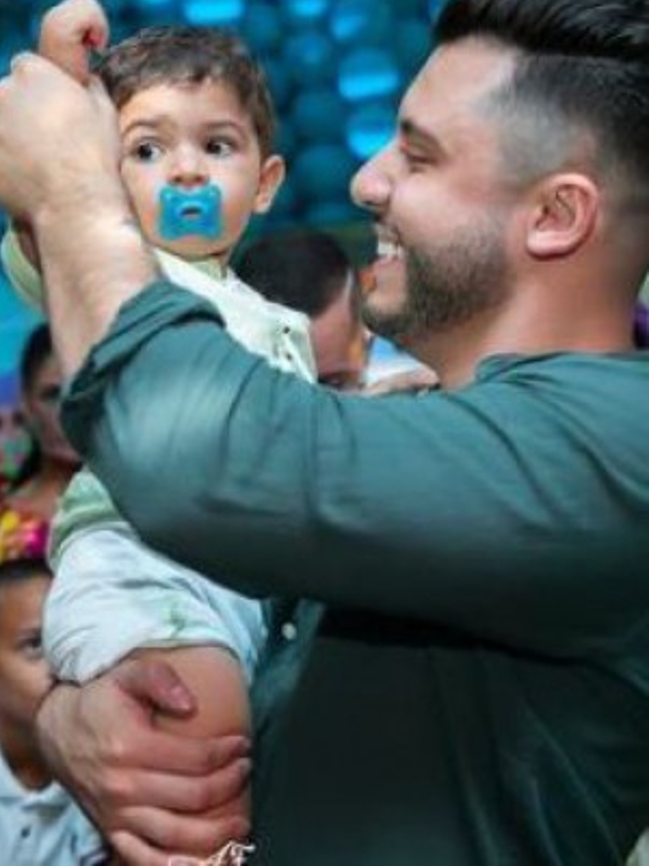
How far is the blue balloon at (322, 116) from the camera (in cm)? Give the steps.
Edge pixels: (292, 116), (346, 116)
Physical span ≈ 12.0 cm
Span in pixels = 346 - 292 = 54 px
Focal length ≈ 2180 px
Distance from the camera = focal length × physical span / span in pixels = 2180 × 12.0 / 54 = 484.4 cm
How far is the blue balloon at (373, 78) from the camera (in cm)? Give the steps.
Edge pixels: (337, 75), (401, 75)
Physical span ≈ 13.9 cm
Span in pixels = 401 - 337 = 64 px
Distance from the camera = focal length × physical span / span in pixels = 2180 × 13.9 / 64 = 473.5 cm
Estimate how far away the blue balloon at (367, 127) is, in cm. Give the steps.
Edge pixels: (368, 102), (368, 158)
Physical span ≈ 12.3 cm
Span in pixels = 158 - 102 = 56 px
Distance from the camera = focal length × physical span / span in pixels = 2180 × 12.3 / 56 = 478.8 cm
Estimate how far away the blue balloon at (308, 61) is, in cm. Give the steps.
Edge pixels: (308, 29), (308, 87)
Physical span ≈ 12.8 cm
Span in pixels = 87 - 29 = 58 px
Distance from the camera = focal length × physical span / span in pixels = 2180 × 12.8 / 58 = 481.1 cm
